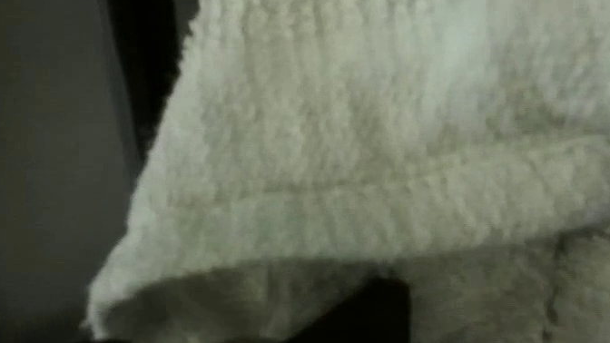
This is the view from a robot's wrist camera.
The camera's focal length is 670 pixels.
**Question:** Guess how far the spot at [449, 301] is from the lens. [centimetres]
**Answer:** About 11.9cm

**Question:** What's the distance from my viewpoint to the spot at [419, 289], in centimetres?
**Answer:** About 12.0cm

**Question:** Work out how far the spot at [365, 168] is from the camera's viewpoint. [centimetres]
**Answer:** About 11.4cm

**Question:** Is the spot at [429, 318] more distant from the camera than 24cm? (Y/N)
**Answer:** N

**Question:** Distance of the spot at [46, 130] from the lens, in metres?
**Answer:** About 0.153m

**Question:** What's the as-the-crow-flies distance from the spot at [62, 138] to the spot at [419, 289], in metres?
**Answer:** About 0.084m

